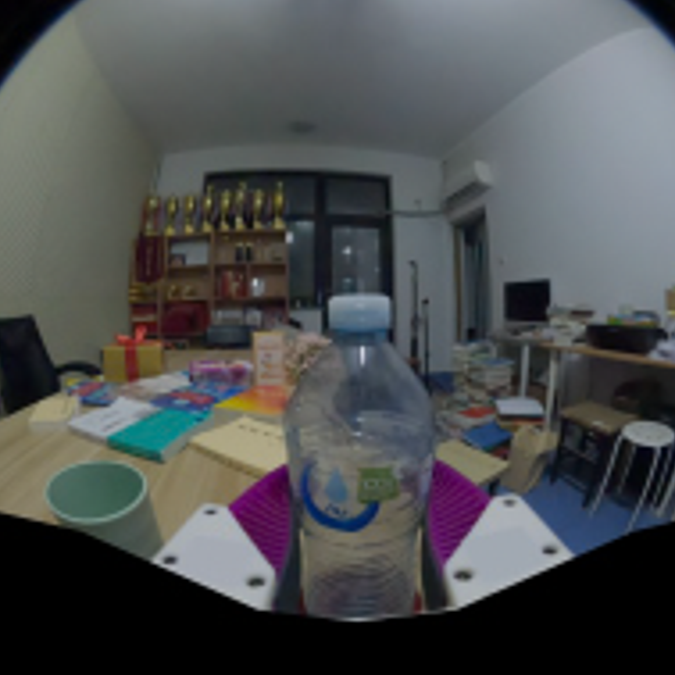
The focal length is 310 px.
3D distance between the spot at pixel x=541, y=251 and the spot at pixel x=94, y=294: 3.9 m
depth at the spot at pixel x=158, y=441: 0.4 m
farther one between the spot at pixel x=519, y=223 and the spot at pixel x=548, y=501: The spot at pixel x=519, y=223
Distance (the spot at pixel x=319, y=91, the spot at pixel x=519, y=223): 2.3 m
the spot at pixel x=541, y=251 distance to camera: 2.1 m
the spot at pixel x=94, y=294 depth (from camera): 2.1 m
